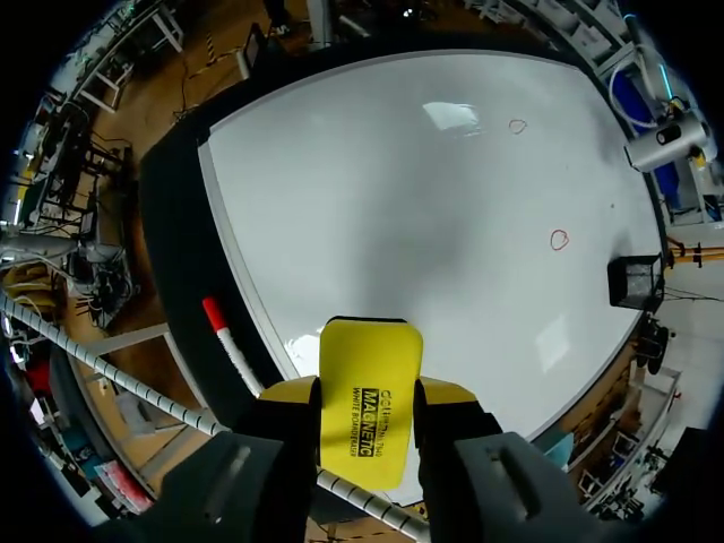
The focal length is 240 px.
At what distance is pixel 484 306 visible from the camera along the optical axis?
22.6cm

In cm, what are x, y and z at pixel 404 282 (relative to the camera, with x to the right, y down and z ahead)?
(3.5, 0.5, 22.3)

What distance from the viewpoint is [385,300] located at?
22.3 centimetres

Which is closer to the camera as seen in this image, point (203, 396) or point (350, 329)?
point (350, 329)

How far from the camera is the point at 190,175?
8.50 inches

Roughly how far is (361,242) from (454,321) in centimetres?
12.0

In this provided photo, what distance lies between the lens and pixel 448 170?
22.3 centimetres

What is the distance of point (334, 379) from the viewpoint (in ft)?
0.325

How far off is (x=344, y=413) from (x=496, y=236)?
0.728 ft

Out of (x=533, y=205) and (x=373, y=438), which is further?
(x=533, y=205)

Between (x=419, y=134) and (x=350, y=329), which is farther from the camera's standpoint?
(x=419, y=134)

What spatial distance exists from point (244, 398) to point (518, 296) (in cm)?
33.3

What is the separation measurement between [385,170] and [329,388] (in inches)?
7.96

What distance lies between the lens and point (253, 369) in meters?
0.223

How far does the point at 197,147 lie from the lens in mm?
215

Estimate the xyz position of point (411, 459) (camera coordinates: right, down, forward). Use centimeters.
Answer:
(5.3, 22.3, 22.5)

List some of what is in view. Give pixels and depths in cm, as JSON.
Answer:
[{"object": "eraser", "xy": [370, 397], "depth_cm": 9.8}]

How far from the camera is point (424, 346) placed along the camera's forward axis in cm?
22.5
